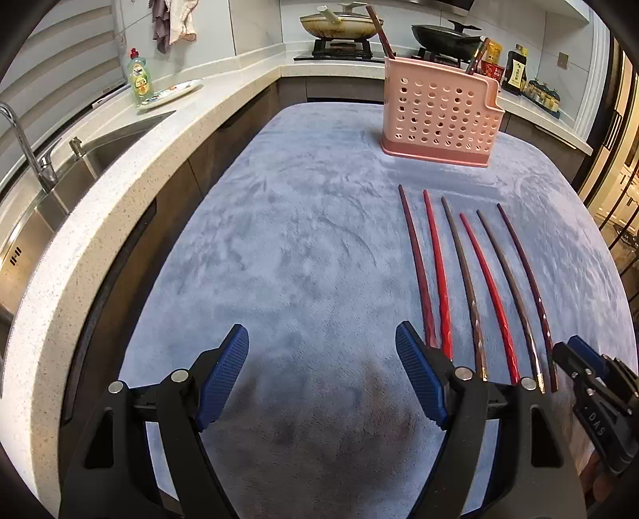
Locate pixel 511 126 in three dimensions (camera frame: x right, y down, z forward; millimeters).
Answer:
(681, -472, 576)

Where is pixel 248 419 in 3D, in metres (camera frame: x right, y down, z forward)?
(-0.051, 0.113, 0.141)

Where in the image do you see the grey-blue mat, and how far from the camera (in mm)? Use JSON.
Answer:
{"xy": [300, 240], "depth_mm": 236}

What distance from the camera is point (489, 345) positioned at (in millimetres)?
160

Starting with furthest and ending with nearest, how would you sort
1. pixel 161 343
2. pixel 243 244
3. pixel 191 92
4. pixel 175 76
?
pixel 175 76
pixel 191 92
pixel 243 244
pixel 161 343

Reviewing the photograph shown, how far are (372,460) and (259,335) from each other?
0.415 feet

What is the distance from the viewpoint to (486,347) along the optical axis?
0.525 ft

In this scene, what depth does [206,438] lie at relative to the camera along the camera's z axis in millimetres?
130

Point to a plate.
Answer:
(172, 92)

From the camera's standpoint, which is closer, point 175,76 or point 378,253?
point 378,253

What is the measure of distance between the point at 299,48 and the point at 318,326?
4.376 ft

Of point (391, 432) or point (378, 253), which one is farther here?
point (378, 253)

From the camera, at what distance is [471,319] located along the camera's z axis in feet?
0.575

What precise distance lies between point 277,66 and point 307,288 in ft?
2.353

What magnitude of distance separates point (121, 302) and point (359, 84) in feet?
2.587

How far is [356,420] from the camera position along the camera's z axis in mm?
140

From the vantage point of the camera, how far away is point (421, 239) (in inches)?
9.03

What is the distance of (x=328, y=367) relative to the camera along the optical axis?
0.540ft

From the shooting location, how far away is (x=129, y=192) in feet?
0.675
